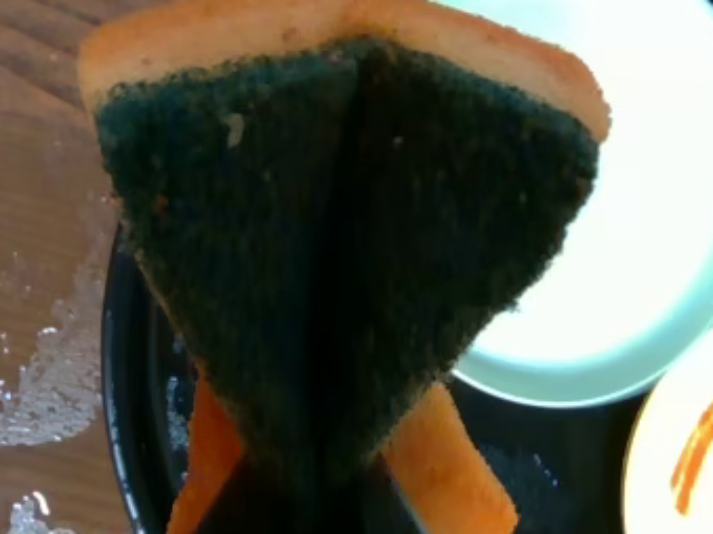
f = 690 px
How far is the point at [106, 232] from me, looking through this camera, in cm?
I'd say 25.5 centimetres.
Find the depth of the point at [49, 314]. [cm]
Roughly 24.9 centimetres.
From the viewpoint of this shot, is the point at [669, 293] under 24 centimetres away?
No.
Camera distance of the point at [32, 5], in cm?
Roughly 24.6 centimetres from the viewpoint.
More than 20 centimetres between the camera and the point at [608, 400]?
Yes.
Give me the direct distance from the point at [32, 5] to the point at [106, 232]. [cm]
I get 9.1 centimetres.
